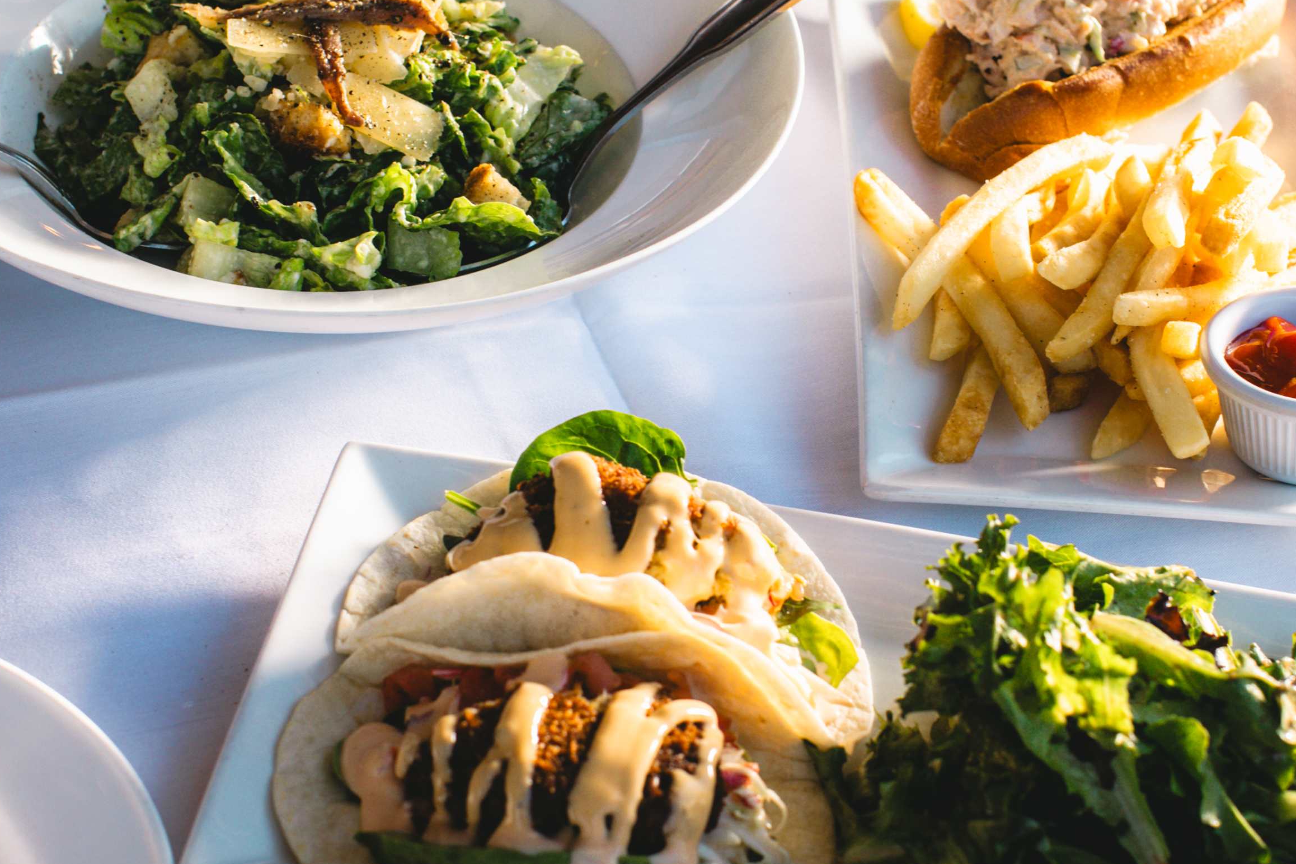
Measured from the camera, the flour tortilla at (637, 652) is 511 mm away.
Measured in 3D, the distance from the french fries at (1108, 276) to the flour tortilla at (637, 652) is 215 mm.
